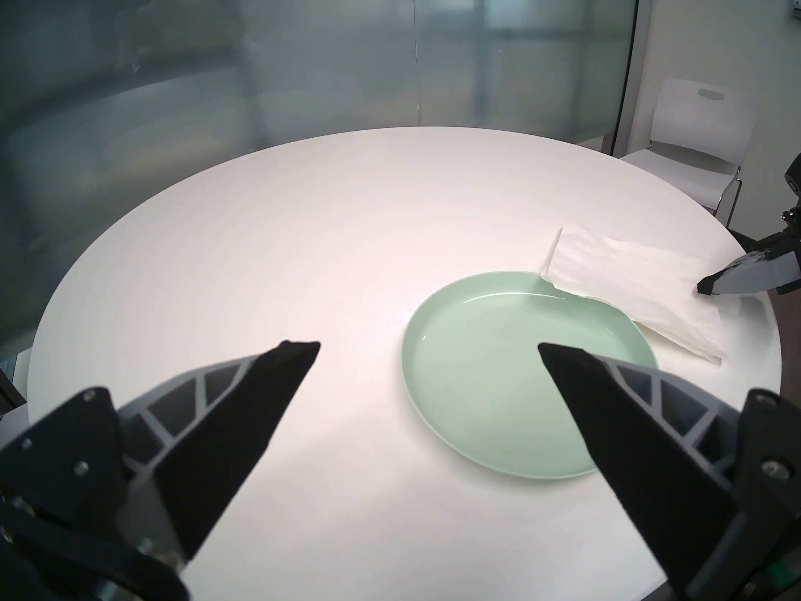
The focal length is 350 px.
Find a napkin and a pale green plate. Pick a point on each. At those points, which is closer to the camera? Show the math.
Napkin: pixel (631, 277), depth ≈ 35.2 cm
Pale green plate: pixel (506, 376), depth ≈ 25.7 cm
Compare the depths: 25.7 < 35.2
Answer: pale green plate
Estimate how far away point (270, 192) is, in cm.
56.2
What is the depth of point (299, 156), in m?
0.716
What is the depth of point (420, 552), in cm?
16.9
